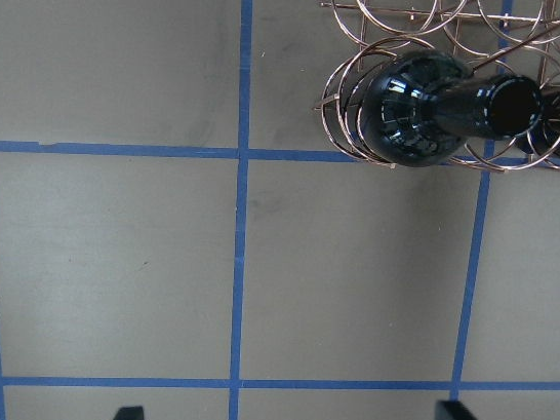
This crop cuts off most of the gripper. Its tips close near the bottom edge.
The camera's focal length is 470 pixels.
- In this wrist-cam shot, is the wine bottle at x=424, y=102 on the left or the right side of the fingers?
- Right.
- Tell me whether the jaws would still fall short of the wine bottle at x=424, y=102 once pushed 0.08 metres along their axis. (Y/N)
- Y.
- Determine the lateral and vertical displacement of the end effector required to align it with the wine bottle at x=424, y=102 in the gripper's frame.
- 0.084 metres right, 0.125 metres up.
